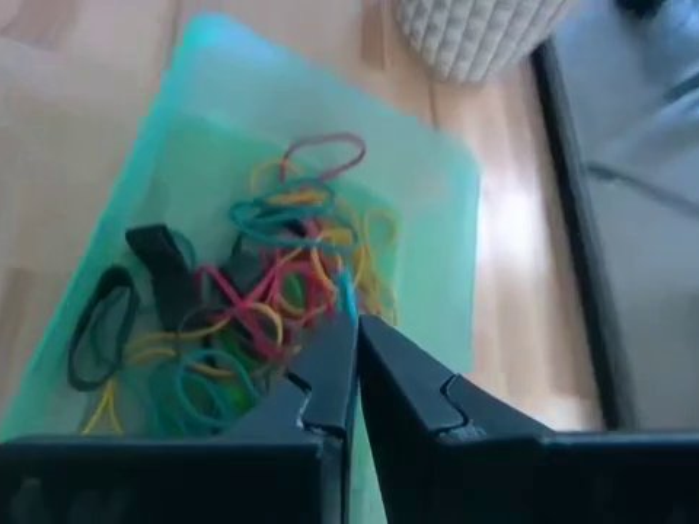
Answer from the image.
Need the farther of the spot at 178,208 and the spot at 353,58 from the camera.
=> The spot at 353,58.
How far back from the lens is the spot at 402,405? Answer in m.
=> About 0.073 meters.
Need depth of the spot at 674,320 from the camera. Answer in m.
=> About 1.968 meters.
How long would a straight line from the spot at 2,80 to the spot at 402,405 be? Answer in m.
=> About 0.275 meters.
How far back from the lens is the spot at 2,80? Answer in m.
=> About 0.235 meters.
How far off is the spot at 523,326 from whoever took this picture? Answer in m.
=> About 0.368 meters.
